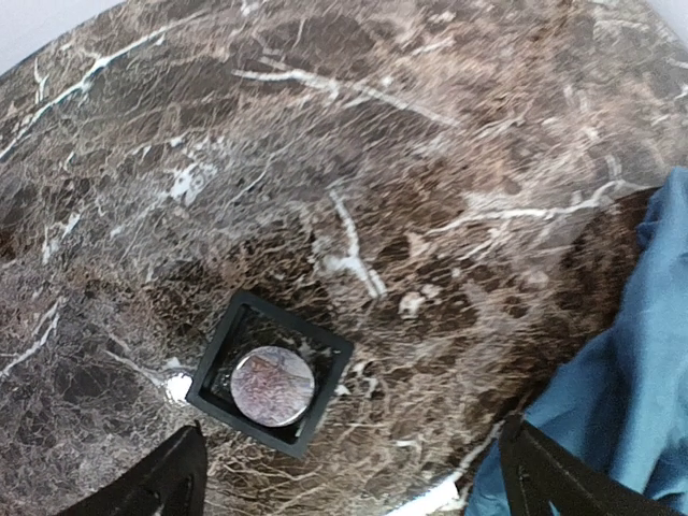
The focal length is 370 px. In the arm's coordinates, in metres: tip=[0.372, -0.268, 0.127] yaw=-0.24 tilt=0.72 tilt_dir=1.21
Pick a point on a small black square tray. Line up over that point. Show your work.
Small black square tray: at (254, 323)
Spot straight below the gripper: (327, 409)
Error right in the picture ≈ -0.041 m
Error up in the picture ≈ 0.050 m
Picture right, in the arm's axes = (cos(yaw), sin(yaw)) = (cos(-0.24), sin(-0.24)) = (0.971, -0.238)
Picture up, in the arm's axes = (-sin(yaw), cos(yaw)) = (0.238, 0.971)
Move = error right * picture right + error up * picture up = -0.041 * (0.971, -0.238) + 0.050 * (0.238, 0.971) = (-0.028, 0.058) m
New position = tip + move = (0.372, -0.268) + (-0.028, 0.058) = (0.344, -0.210) m
Length of the move = sqrt((-0.028)^2 + 0.058^2) = 0.064 m
Lined up before moving (within 0.02 m)? 0.064 >= 0.02, so no
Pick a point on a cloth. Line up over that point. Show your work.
Cloth: at (613, 405)
Spot straight below the gripper: (327, 409)
Error right in the picture ≈ 0.160 m
Error up in the picture ≈ -0.012 m
Picture right, in the arm's axes = (cos(yaw), sin(yaw)) = (cos(-0.24), sin(-0.24)) = (0.971, -0.238)
Picture up, in the arm's axes = (-sin(yaw), cos(yaw)) = (0.238, 0.971)
Move = error right * picture right + error up * picture up = 0.160 * (0.971, -0.238) + (-0.012) * (0.238, 0.971) = (0.153, -0.050) m
New position = tip + move = (0.372, -0.268) + (0.153, -0.050) = (0.525, -0.318) m
Length of the move = sqrt(0.153^2 + (-0.050)^2) = 0.161 m
Lined up before moving (within 0.02 m)? 0.161 >= 0.02, so no
